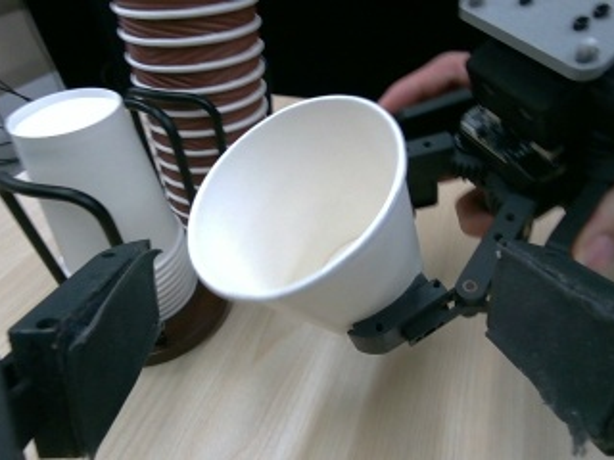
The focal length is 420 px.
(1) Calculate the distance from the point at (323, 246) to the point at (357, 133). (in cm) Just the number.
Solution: 5.2
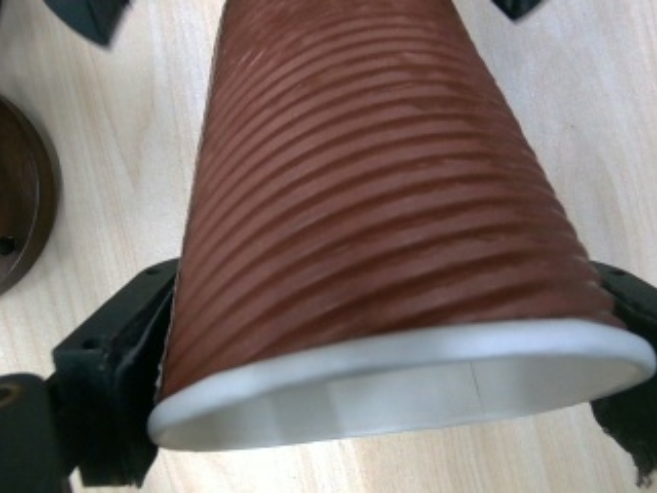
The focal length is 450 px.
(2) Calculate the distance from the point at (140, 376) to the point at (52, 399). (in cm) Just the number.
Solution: 1.2
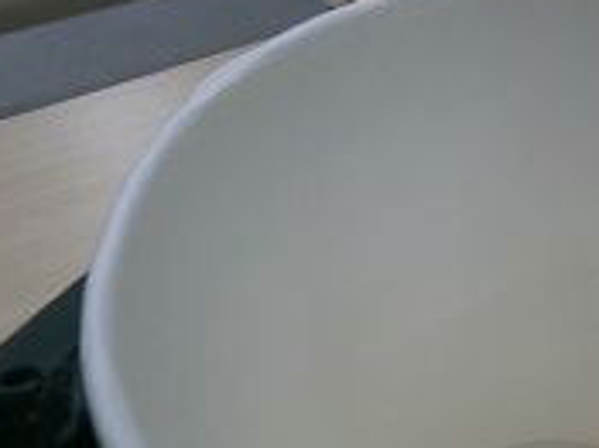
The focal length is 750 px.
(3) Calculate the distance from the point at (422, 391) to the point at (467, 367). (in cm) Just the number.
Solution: 1.1
